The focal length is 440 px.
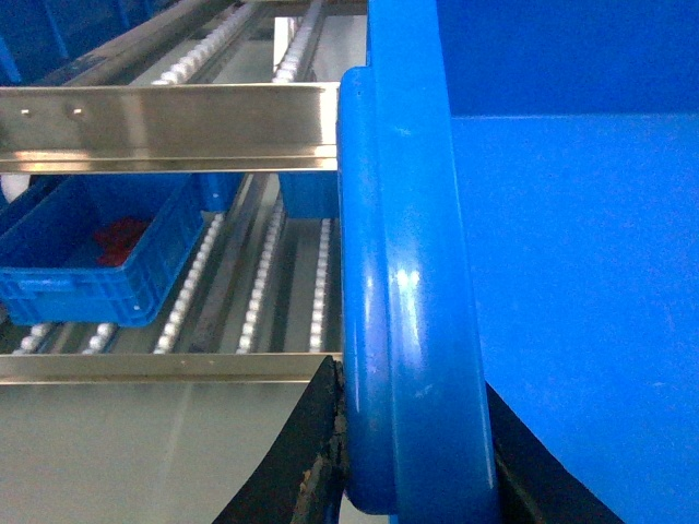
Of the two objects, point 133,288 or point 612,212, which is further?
point 133,288

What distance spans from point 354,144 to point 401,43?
1.04 inches

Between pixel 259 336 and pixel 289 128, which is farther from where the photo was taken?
pixel 259 336

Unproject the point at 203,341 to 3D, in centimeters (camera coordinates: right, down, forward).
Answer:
(-31.8, 14.5, 89.7)

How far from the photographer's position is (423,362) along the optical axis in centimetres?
6.9

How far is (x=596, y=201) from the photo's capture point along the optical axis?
270mm

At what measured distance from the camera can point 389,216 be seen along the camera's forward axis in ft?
0.25

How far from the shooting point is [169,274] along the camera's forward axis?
40.10 inches

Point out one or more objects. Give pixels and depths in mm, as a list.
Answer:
- smaller blue bin (94,255): 1114 mm

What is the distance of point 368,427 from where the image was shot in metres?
0.07

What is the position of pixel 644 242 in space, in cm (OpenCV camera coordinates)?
(16.9, -1.6, 25.9)

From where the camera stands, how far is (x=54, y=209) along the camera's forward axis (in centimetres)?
104.7

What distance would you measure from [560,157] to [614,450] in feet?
0.57

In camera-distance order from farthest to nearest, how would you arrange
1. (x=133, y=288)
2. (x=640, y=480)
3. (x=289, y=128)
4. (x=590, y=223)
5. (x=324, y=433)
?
(x=133, y=288) → (x=289, y=128) → (x=590, y=223) → (x=640, y=480) → (x=324, y=433)

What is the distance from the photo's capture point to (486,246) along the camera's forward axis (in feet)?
0.82

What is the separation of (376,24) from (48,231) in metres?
1.20

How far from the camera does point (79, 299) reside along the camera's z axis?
0.90m

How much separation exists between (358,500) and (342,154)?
61 mm
